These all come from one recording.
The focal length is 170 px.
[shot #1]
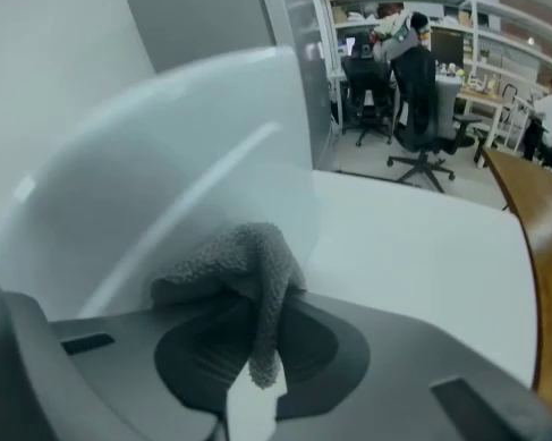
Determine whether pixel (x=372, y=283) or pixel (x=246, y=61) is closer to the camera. Pixel (x=246, y=61)
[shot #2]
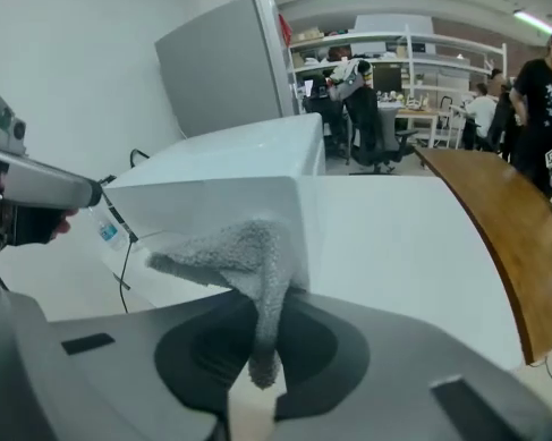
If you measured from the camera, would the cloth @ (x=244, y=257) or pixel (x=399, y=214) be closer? The cloth @ (x=244, y=257)
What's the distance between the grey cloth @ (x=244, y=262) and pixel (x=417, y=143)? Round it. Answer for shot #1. 140 centimeters
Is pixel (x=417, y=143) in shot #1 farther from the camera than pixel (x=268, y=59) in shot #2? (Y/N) Y
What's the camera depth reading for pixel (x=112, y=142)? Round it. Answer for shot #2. 49 centimeters
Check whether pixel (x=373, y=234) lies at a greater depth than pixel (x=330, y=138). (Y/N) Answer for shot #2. N
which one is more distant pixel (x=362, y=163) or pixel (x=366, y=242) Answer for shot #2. Pixel (x=362, y=163)
